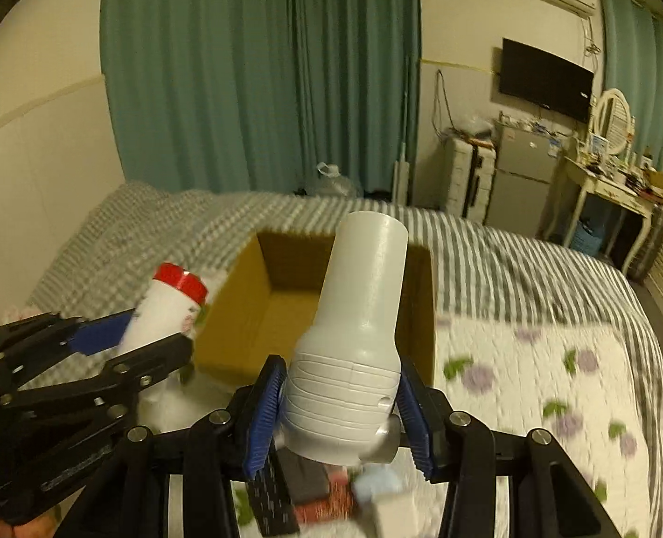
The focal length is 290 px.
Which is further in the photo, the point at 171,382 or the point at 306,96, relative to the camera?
the point at 306,96

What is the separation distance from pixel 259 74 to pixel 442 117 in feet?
4.154

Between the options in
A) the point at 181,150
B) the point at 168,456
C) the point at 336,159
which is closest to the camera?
the point at 168,456

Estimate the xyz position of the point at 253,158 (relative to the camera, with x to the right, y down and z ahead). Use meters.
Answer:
(-0.478, -0.682, 1.635)

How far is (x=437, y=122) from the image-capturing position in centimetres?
178.5

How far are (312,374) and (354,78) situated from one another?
7.449ft

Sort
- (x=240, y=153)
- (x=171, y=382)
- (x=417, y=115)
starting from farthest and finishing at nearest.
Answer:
1. (x=417, y=115)
2. (x=240, y=153)
3. (x=171, y=382)

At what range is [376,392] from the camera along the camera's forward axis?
8.7 centimetres

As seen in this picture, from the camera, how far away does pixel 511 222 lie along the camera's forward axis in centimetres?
162.4

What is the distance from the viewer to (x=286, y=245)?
359 mm

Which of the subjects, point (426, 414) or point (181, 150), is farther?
point (181, 150)

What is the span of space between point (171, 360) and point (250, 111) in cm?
173.2

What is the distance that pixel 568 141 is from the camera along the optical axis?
139.3cm

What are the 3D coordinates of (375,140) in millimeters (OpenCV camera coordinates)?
(331, -1001, 2059)

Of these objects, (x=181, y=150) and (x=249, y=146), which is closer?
(x=181, y=150)

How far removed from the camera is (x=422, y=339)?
0.931 ft

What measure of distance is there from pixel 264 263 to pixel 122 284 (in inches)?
10.60

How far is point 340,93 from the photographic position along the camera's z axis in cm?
192.3

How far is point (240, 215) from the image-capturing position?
582 mm

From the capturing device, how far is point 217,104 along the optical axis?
47.59 inches

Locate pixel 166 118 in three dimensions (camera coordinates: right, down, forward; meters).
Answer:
(-0.713, -0.664, 0.971)

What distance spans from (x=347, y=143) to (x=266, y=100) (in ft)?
2.526

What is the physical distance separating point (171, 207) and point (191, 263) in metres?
0.310
